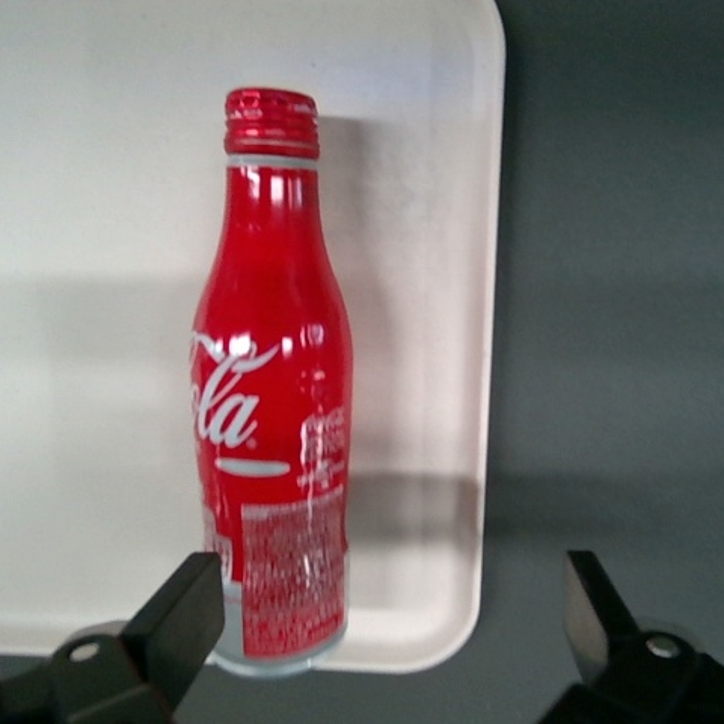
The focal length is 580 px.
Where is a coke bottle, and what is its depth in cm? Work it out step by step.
Location: (269, 408)
Edges: (272, 89), (272, 659)
Span in the image = 659 - 89 = 570 px
Actual span ≈ 17.6 cm
Depth = focal length * actual span / span in the image = 580 * 17.6 / 570 = 17.9 cm
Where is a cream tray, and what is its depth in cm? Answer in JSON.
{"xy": [70, 227], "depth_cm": 21.4}
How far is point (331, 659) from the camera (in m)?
0.246
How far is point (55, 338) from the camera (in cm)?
22.4
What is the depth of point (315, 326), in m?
0.177
